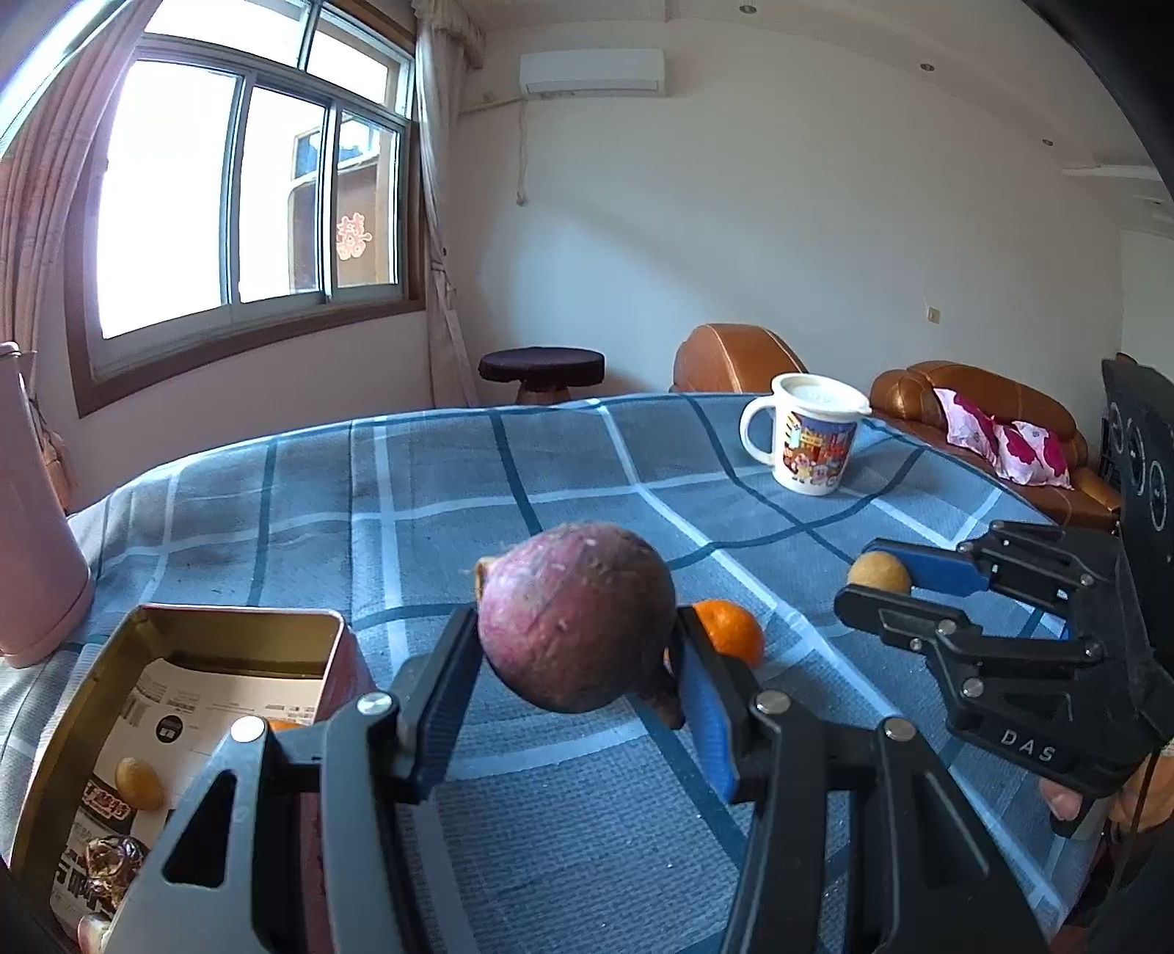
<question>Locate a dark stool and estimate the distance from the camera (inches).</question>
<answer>(543,367), 75.5 inches</answer>
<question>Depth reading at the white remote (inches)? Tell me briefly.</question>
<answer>I don't see a white remote.</answer>
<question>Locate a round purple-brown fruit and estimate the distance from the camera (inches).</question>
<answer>(576,616), 3.5 inches</answer>
